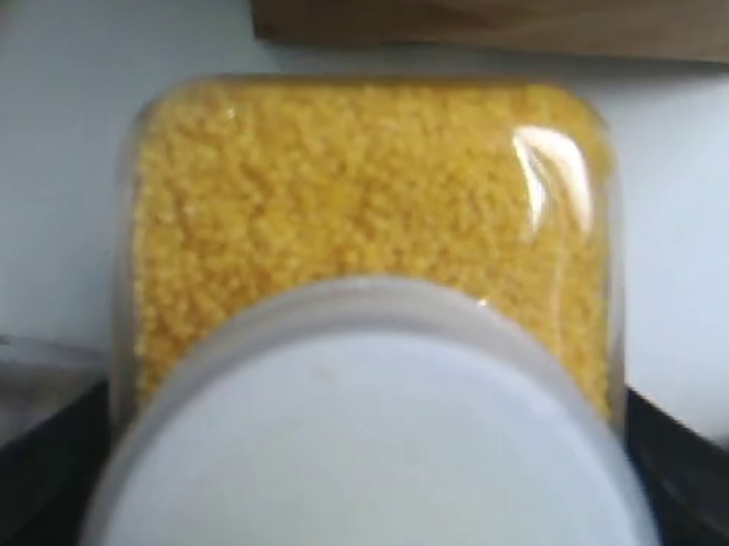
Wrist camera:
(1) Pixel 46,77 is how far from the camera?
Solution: 30.9 cm
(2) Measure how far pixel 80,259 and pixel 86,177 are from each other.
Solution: 3.4 cm
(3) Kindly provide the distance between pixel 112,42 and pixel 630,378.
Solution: 24.0 cm
